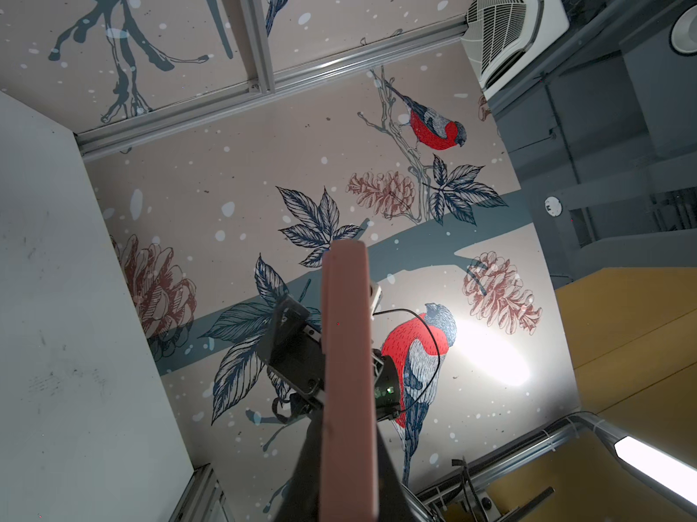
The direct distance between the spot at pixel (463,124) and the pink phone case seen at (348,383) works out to 0.823 metres.
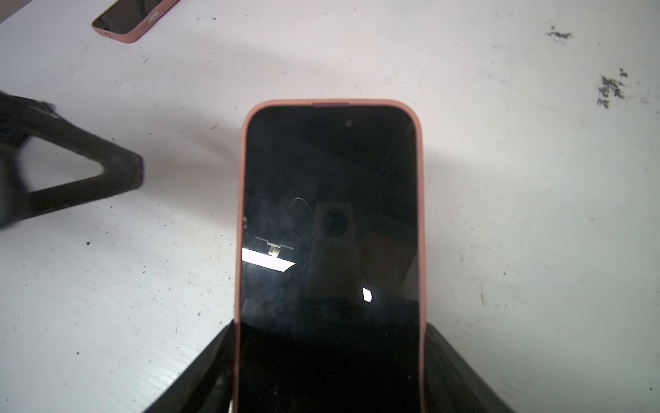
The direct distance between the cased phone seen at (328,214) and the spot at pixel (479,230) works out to 0.171 metres.
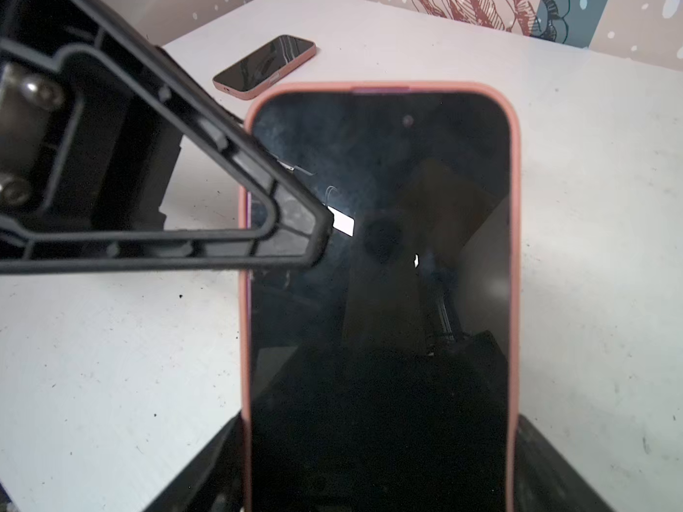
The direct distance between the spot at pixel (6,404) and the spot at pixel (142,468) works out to 0.117 metres.
